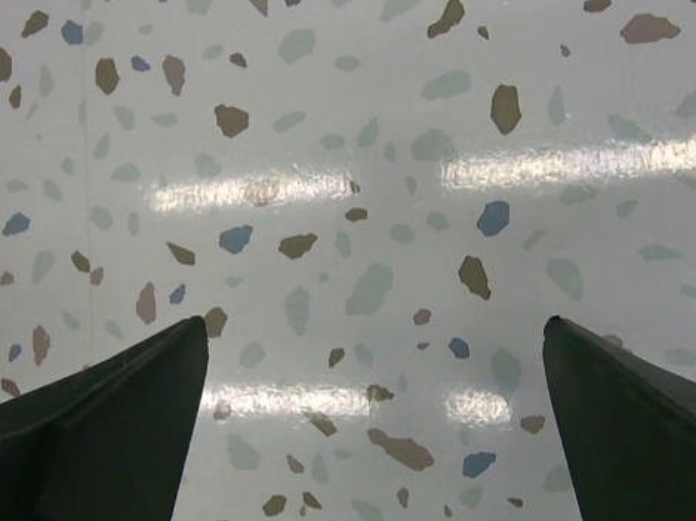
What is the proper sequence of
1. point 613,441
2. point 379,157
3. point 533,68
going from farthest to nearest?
1. point 379,157
2. point 533,68
3. point 613,441

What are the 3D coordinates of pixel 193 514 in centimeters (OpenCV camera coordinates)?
(-7.6, 12.5, 28.8)

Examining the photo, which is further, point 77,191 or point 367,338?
point 77,191

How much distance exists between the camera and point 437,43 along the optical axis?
9.75 inches

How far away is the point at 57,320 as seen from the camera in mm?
315

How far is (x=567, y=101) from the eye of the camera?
0.756 feet

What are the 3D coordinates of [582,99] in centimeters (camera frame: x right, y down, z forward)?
(9.4, -6.4, 22.8)

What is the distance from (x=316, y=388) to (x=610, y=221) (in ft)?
0.478

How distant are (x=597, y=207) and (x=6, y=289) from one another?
305 mm

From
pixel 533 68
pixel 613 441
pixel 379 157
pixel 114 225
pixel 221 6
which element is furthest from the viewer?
pixel 114 225

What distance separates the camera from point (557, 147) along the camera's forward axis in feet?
0.760

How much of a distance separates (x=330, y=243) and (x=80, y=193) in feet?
0.465

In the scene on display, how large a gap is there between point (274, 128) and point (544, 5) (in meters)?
0.128

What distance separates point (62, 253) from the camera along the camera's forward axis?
1.028 feet

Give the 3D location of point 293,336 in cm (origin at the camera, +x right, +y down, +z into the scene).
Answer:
(-2.5, 3.5, 27.0)

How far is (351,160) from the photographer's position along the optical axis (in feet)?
0.855

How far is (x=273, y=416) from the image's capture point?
10.78 inches

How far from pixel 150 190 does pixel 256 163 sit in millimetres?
60

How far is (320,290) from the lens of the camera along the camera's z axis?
0.266 metres

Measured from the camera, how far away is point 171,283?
29.2 cm

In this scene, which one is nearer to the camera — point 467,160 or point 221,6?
point 467,160

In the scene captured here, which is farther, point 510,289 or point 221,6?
point 221,6

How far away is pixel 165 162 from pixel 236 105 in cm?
4.7
